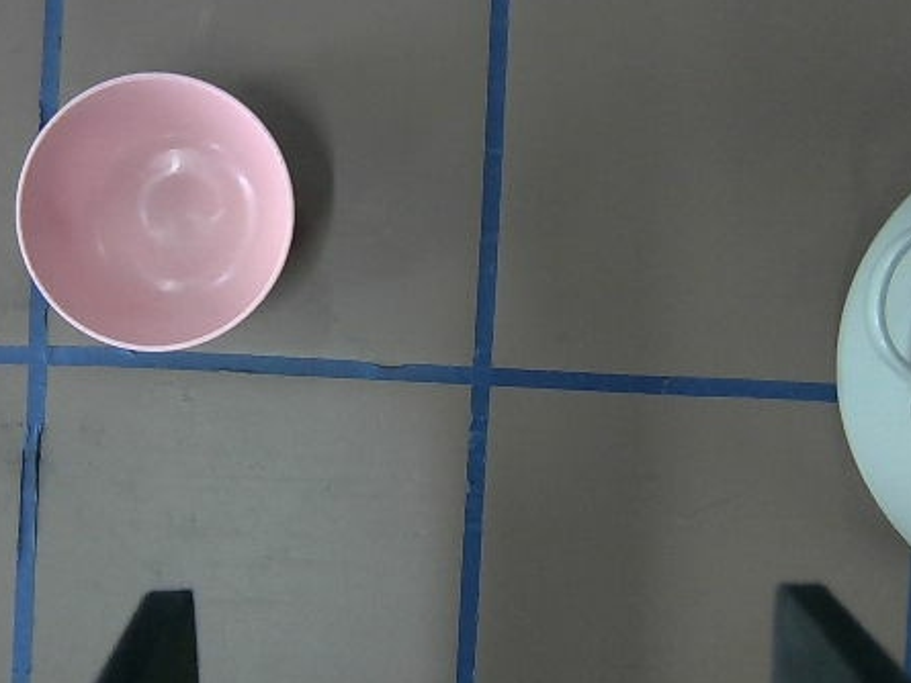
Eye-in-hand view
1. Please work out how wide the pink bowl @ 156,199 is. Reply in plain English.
The estimated width of the pink bowl @ 156,199 is 134 millimetres.
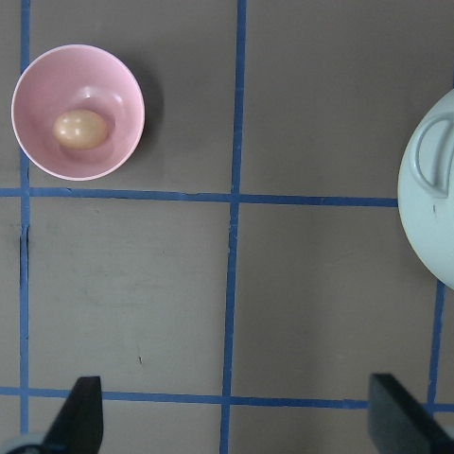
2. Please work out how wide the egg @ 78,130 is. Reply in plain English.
The estimated width of the egg @ 78,130 is 57 millimetres.
